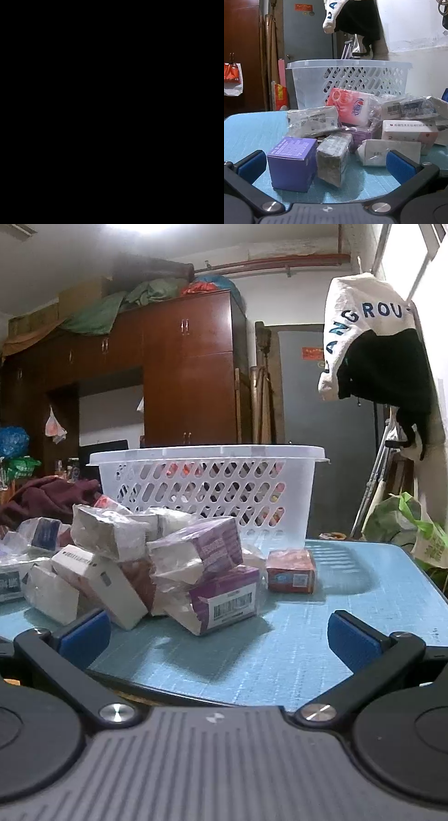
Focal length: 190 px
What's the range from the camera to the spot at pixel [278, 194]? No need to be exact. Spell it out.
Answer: Seventeen centimetres.
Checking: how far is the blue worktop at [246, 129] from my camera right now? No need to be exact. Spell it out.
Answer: Thirty-five centimetres.
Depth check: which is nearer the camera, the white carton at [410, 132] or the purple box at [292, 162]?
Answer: The purple box.
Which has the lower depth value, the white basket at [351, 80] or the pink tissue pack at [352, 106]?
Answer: The pink tissue pack.
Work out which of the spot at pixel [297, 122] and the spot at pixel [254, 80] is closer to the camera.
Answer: The spot at pixel [297, 122].
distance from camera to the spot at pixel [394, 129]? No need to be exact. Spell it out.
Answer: Twenty-two centimetres.
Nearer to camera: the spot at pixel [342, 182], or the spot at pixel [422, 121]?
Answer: The spot at pixel [342, 182].
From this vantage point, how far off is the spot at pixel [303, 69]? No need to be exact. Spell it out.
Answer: Thirty-four centimetres.
